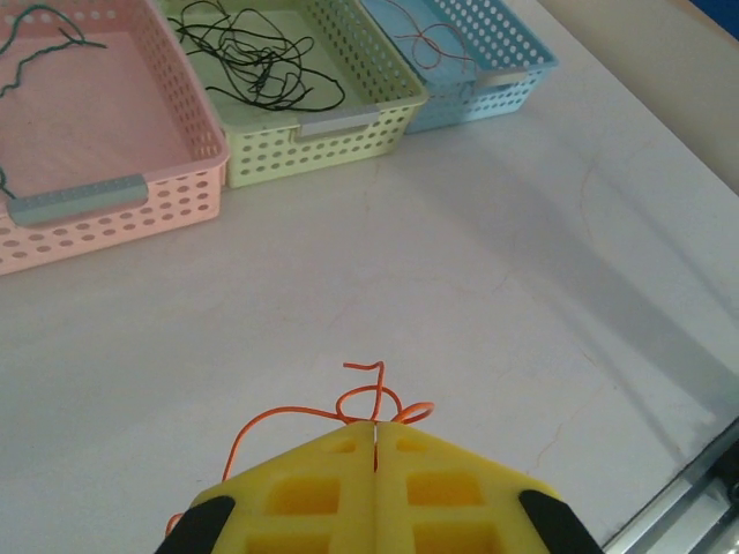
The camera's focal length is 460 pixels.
<question>Between the spot at pixel (430, 201) and the spot at pixel (281, 261), which is nearer the lens?</question>
<answer>spot at pixel (281, 261)</answer>
<question>quick q: the spot at pixel (686, 525) farther from cam than the spot at pixel (570, 148)?</question>
<answer>No</answer>
<question>What's the range from the camera to the spot at pixel (450, 364) in cm?</question>
<answer>39.1</answer>
<question>depth from camera for the spot at pixel (129, 146)
[cm]</question>
<answer>41.5</answer>
<question>If you measured straight from the spot at pixel (686, 525) to the spot at pixel (450, 364) with a ruler, what would you get in cm?</question>
<answer>23.1</answer>
